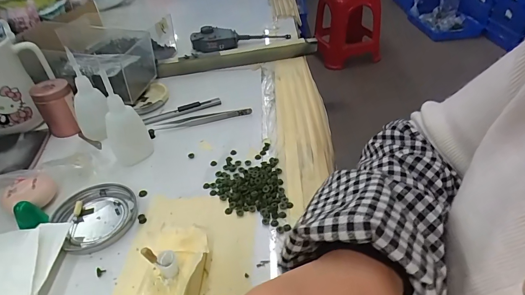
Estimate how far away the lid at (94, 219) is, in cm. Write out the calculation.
Edge pixels: (50, 222), (128, 187)
Actual span ~ 8.3 cm
Apparent span = sqrt((128 - 50)**2 + (222 - 187)**2) = 85 px
Focal length ~ 330 px
Depth = focal length * actual span / apparent span = 330 * 8.3 / 85 = 32.2 cm
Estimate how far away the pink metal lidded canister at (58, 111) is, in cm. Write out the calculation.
Edge pixels: (46, 80), (70, 136)
Actual span ~ 7.9 cm
Apparent span = sqrt((70 - 46)**2 + (136 - 80)**2) = 61 px
Depth = focal length * actual span / apparent span = 330 * 7.9 / 61 = 42.7 cm
